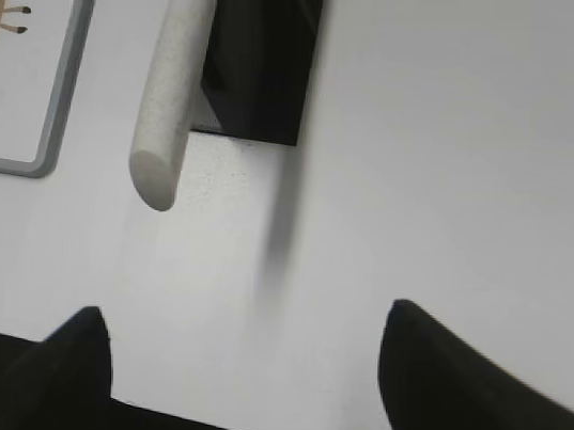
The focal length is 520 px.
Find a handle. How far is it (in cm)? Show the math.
Position in the image: (163, 125)
Edge pixels: (143, 95), (191, 106)
Size in the image = √((191 − 143)² + (106 − 95)²) = 49 px
Real size ≈ 1.9 cm
Depth = focal length × real size / size in the image = 520 × 1.9 / 49 = 20.2 cm
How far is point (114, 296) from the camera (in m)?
0.349
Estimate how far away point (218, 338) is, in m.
0.337
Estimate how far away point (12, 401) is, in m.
0.080
